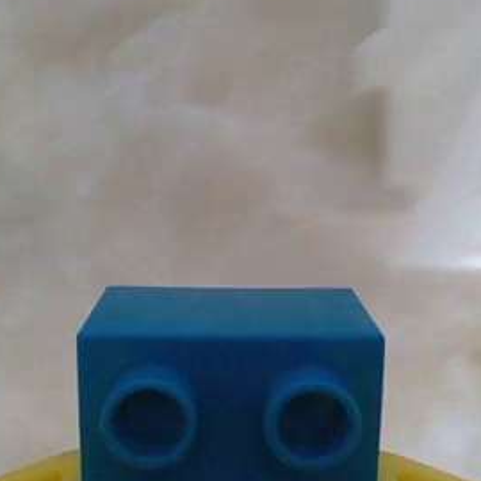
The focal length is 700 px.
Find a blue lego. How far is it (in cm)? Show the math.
Pixel: (230, 401)
Edges: (82, 471), (376, 471)
Apparent size = 376 − 82 = 294 px
Real size ≈ 3.0 cm
Depth = focal length × real size / apparent size = 700 × 3.0 / 294 = 7.1 cm
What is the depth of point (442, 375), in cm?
20.3
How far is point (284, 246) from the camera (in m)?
0.20
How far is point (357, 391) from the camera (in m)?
0.07
